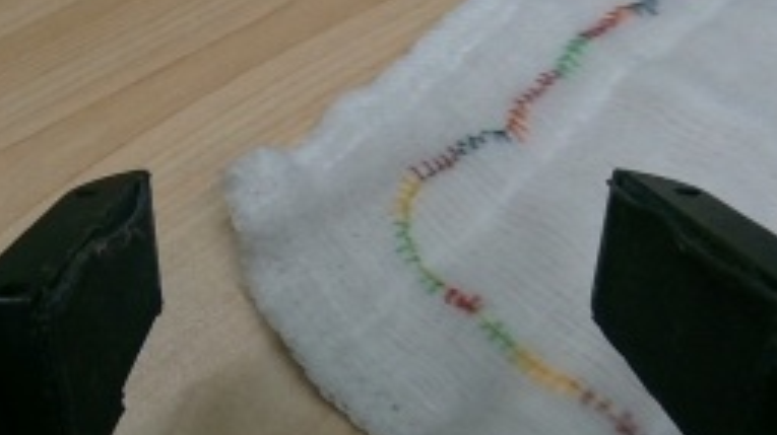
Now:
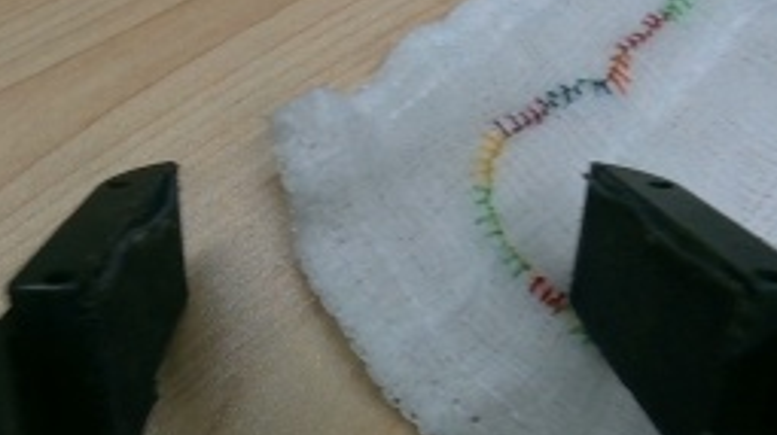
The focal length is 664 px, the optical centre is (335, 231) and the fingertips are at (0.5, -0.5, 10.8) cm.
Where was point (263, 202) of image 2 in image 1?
[217, 240]
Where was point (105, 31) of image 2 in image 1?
[87, 99]
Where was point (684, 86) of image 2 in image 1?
[570, 133]
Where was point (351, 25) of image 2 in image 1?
[293, 90]
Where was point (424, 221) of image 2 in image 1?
[351, 252]
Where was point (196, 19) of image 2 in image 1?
[163, 87]
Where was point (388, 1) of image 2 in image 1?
[325, 68]
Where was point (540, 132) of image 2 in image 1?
[450, 175]
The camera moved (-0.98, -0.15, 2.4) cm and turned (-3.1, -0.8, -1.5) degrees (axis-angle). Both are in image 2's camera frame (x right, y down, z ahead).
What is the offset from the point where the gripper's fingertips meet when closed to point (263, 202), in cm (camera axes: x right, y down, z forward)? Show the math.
In image 1: (217, 240)
Lens distortion: small
Corrected for the turn = (217, 240) rotated by (3.1, 0.8, 1.5) degrees = (227, 201)
Shift in x = 227 - 263 = -36 px
Pixels from centre = 227 - 335 = -108 px
Depth = (focal length * move right - pixels from centre * move ahead) / shift = (664 * (-0.98) - (-108) * 2.4) / (-36) = (-650.72 - (-259.2)) / (-36) = -391.52 / (-36) = 10.9 cm
Right of the camera = (x - centre x) * depth / focal length = (263 - 335) * 10.9 / 664 = -1.2 cm
Down from the camera = (y - centre y) * depth / focal length = (202 - 231) * 10.9 / 664 = -0.5 cm
From the fingertips = (right, down, depth) - fingertips = (-1.2, -0.5, 10.9) - (0.5, -0.5, 10.8) = (-1.7, 0.0, 0.1) cm
Between the fingers? yes
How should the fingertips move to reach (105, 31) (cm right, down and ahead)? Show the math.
In image 1: (87, 99)
Lens distortion: small
Corrected for the turn = (87, 99) rotated by (3.1, 0.8, 1.5) degrees = (98, 56)
Shift in y = 56 - 31 = 25 px
Pixels from centre = 56 - 231 = -175 px
Depth = (focal length * move down - pixels from centre * move ahead) / shift = (664 * (-0.15) - (-175) * 2.4) / 25 = (-99.6 - (-420)) / 25 = 320.4 / 25 = 12.8 cm
Right of the camera = (x - centre x) * depth / focal length = (105 - 335) * 12.8 / 664 = -4.4 cm
Down from the camera = (y - centre y) * depth / focal length = (31 - 231) * 12.8 / 664 = -3.9 cm
From the fingertips = (right, down, depth) - fingertips = (-4.4, -3.9, 12.8) - (0.5, -0.5, 10.8) = (-4.9, -3.4, 2.0) cm
Between the fingers? no
